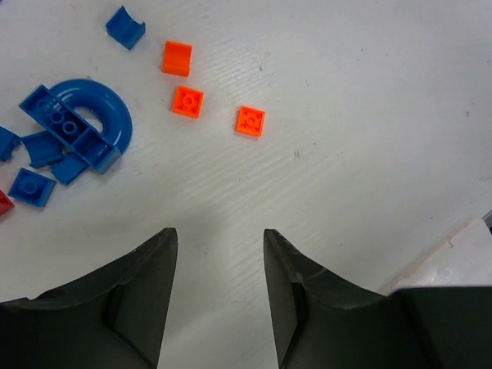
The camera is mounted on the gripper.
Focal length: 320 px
With pixel x increasing to the right, is the blue curved lego @ 126,32's x-coordinate minus the image centre's x positive or negative?
negative

Placing a thin print of this photo face down on a lightbox and looking down through the paper, which side would the blue curved lego @ 126,32 appear on: right or left?
right

If you crop this photo a little at a time from the top edge, which of the blue curved lego @ 126,32 or the orange brick @ 188,98 gets cut off first?
the blue curved lego

